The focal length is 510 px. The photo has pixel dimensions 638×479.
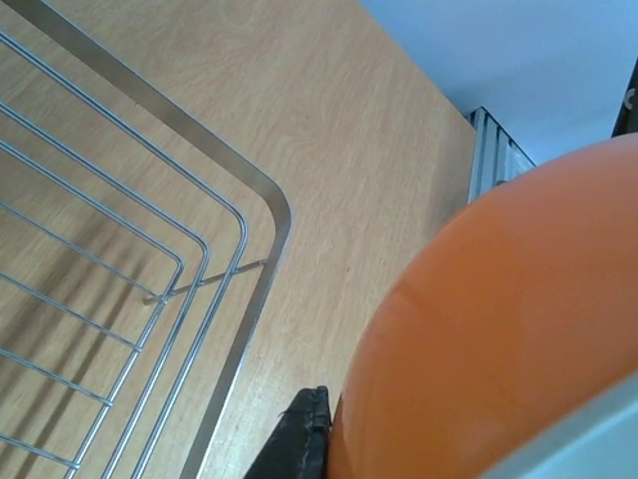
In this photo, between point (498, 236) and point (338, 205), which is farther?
point (338, 205)

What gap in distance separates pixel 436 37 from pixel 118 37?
0.440 meters

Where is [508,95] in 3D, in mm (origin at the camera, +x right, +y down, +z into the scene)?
(272, -206, 706)

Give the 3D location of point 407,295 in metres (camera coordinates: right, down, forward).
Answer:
(0.014, 0.009, 0.078)

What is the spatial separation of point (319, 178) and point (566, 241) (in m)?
0.389

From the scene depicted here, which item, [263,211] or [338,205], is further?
[338,205]

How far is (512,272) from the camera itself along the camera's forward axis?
0.210 feet

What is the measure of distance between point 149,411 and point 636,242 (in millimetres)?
279

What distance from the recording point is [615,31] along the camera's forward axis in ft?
1.973

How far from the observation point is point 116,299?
0.967 feet

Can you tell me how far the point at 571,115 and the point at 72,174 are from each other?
66.6 cm

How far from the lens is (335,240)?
16.87 inches

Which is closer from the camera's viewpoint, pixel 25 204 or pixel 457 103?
pixel 25 204

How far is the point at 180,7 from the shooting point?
413 mm

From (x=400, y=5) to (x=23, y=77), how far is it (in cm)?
48.0

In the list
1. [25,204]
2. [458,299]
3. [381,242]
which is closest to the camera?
[458,299]

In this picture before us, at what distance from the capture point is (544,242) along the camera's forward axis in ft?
0.208

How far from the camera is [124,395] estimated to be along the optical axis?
27.8cm

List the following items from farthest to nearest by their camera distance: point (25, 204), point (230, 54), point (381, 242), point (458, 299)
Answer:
point (381, 242) → point (230, 54) → point (25, 204) → point (458, 299)

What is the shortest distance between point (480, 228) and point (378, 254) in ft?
1.269

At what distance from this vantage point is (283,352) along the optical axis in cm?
35.4

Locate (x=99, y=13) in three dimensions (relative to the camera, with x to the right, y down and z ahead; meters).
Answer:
(-0.155, -0.160, 0.361)

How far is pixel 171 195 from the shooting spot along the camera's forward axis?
344 millimetres
